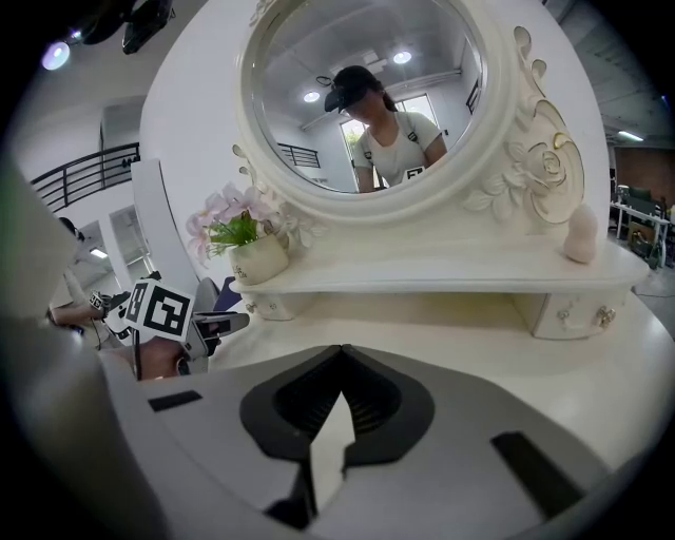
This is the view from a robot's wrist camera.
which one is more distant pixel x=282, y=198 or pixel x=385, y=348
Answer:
pixel x=282, y=198
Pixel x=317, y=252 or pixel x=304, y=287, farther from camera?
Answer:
pixel x=317, y=252
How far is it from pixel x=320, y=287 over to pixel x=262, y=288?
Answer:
approximately 12.4 centimetres
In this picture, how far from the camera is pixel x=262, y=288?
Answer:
approximately 26.6 centimetres
